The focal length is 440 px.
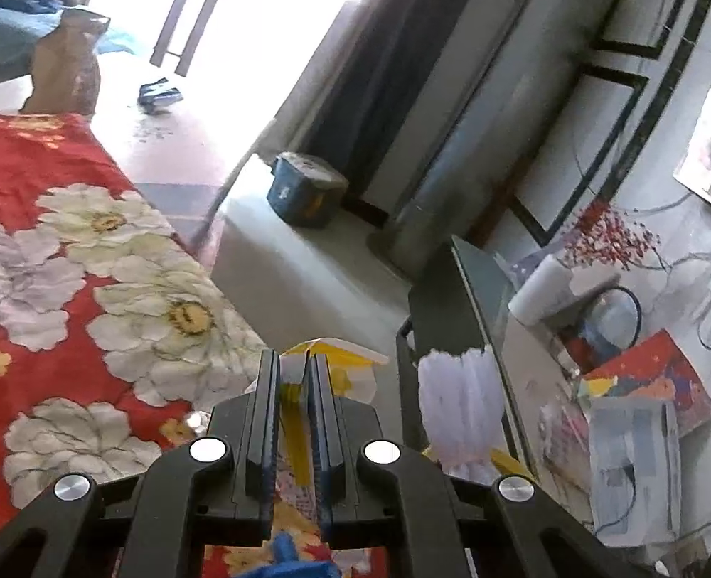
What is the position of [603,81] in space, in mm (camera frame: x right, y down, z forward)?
(1105, -850, 1510)

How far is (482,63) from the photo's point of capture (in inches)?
68.80

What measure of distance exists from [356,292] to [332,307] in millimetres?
187

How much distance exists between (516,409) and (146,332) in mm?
725

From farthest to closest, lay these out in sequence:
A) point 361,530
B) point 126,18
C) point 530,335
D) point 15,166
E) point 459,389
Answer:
point 126,18
point 530,335
point 15,166
point 459,389
point 361,530

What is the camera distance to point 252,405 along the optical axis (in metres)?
0.096

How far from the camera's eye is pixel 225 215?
168.5 cm

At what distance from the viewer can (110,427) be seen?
24.5 centimetres

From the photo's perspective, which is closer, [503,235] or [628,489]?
[628,489]

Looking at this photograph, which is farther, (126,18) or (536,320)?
(126,18)

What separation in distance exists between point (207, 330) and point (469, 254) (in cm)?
115.6

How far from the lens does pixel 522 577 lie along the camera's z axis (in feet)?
0.167

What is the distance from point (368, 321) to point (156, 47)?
1.859 metres

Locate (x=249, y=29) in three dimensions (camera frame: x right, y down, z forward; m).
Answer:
(-0.627, -1.641, 2.357)

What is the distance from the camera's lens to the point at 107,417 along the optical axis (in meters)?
0.249

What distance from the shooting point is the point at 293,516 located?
271 mm

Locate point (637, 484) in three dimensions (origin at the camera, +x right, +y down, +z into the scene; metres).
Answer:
(0.576, 0.394, 0.676)

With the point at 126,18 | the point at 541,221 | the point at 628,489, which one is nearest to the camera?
the point at 628,489

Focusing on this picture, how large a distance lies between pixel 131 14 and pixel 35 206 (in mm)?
2356

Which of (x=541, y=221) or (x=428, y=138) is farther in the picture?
(x=428, y=138)

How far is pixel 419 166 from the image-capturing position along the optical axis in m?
2.048

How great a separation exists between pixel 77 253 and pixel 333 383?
1.048 feet

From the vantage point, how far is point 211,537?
0.064 meters
